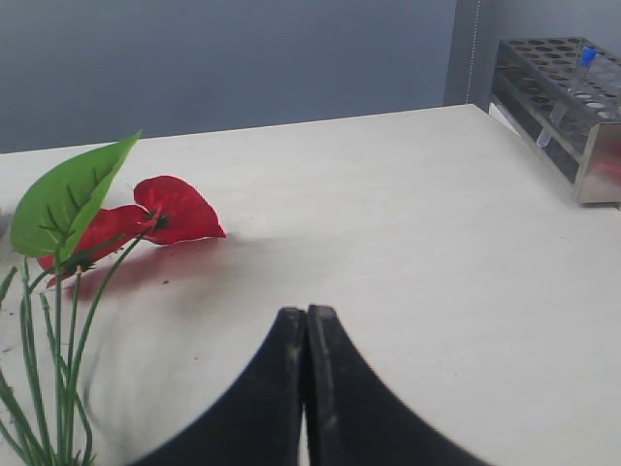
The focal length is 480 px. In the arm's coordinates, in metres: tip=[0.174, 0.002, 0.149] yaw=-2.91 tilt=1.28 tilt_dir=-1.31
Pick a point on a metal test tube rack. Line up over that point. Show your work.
Metal test tube rack: pixel (590, 144)
Spot straight below the gripper: below the picture
Gap right in the picture ~ 0.260 m
Gap up in the picture ~ 0.330 m
Picture right, in the arm's axes = (cos(yaw), sin(yaw)) = (cos(-2.91), sin(-2.91)) = (-0.973, -0.230)
Picture up, in the arm's axes = (-sin(yaw), cos(yaw)) = (0.230, -0.973)
Move = gap right * picture right + gap up * picture up = 0.260 * (-0.973, -0.230) + 0.330 * (0.230, -0.973) = (-0.177, -0.381) m
Target = tip + move = (0.174, 0.002) + (-0.177, -0.381) = (-0.003, -0.379) m
Length of the move = sqrt((-0.177)**2 + (-0.381)**2) = 0.420 m
Lined up already (within 0.02 m)? 0.420 >= 0.02, so no
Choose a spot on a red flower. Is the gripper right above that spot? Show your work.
Red flower: pixel (175, 209)
Spot straight below the gripper: below the picture
Gap right in the picture ~ -0.121 m
Gap up in the picture ~ 0.246 m
Picture right, in the arm's axes = (cos(yaw), sin(yaw)) = (cos(-2.91), sin(-2.91)) = (-0.973, -0.230)
Picture up, in the arm's axes = (-sin(yaw), cos(yaw)) = (0.230, -0.973)
Move = gap right * picture right + gap up * picture up = -0.121 * (-0.973, -0.230) + 0.246 * (0.230, -0.973) = (0.174, -0.212) m
Target = tip + move = (0.174, 0.002) + (0.174, -0.212) = (0.348, -0.210) m
Length of the move = sqrt(0.174**2 + (-0.212)**2) = 0.274 m
Lined up (within 0.02 m)? 0.274 >= 0.02, so no
